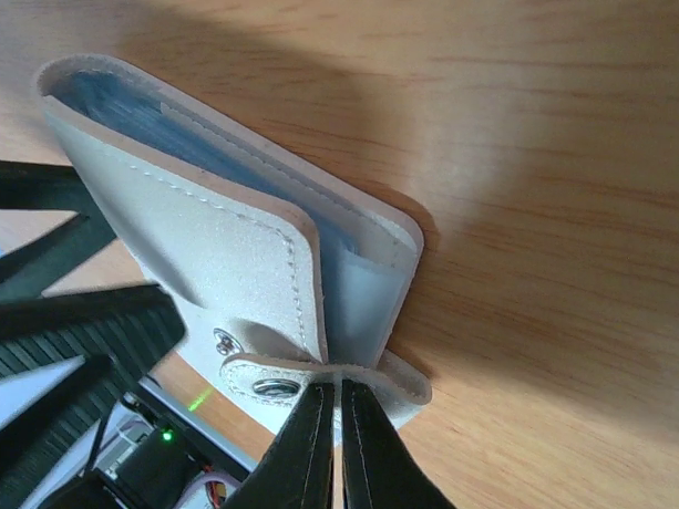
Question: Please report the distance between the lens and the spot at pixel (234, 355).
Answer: 9 cm

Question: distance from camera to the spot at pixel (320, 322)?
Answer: 8 cm

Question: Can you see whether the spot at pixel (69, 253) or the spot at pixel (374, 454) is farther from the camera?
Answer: The spot at pixel (69, 253)

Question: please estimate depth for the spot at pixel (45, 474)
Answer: 9 cm

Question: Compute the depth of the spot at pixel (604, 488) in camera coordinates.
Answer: 8 cm

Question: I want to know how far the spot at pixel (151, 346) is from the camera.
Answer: 9 cm

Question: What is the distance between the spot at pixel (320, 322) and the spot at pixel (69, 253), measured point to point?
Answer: 9 cm

